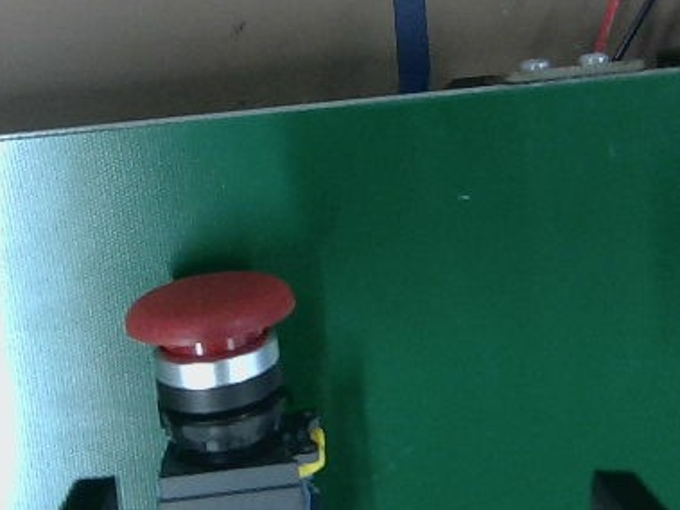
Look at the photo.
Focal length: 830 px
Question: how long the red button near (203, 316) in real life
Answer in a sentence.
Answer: The real-world length of the red button near (203, 316) comes to approximately 38 millimetres.

